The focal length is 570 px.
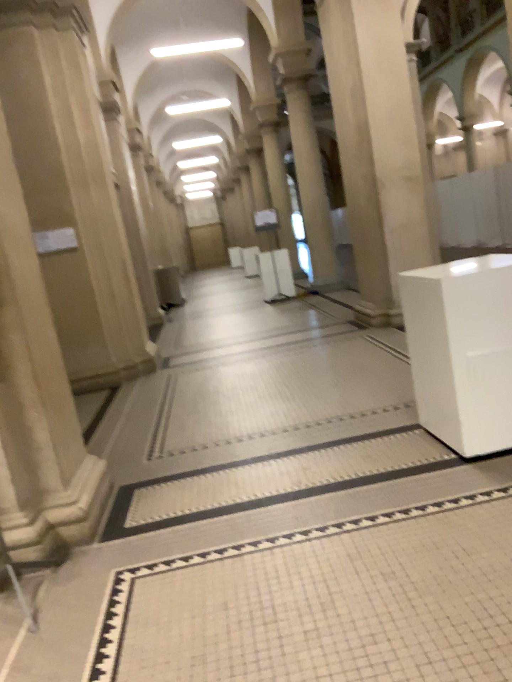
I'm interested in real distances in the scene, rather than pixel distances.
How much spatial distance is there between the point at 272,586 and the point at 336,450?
133 cm

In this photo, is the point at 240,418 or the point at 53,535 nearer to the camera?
the point at 53,535

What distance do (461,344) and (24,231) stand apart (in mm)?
2328

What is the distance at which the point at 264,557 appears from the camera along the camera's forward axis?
2.50m

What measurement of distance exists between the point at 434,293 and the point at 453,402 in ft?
1.90

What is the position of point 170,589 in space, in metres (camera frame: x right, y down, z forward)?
(-0.36, 1.04, 2.39)

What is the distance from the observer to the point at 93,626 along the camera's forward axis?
88.3 inches

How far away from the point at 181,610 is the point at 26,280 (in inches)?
70.3

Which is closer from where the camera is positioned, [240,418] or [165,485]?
[165,485]

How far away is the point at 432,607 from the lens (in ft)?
6.57

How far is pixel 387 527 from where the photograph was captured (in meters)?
2.54

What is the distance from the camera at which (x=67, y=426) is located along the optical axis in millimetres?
3129

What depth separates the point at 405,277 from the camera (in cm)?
315

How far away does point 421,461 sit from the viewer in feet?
10.3

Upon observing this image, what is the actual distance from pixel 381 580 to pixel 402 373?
2.83 m

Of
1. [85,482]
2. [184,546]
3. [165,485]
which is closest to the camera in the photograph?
[184,546]

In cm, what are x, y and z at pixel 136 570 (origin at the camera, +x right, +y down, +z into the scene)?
(-54, 104, 257)

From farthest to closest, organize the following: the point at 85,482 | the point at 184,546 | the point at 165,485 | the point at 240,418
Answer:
the point at 240,418 → the point at 165,485 → the point at 85,482 → the point at 184,546

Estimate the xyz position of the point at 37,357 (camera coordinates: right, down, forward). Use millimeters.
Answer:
(-1143, 94, 2990)

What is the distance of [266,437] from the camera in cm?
396

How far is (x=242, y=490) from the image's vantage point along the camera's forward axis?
10.5ft

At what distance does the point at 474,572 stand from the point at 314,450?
151 centimetres
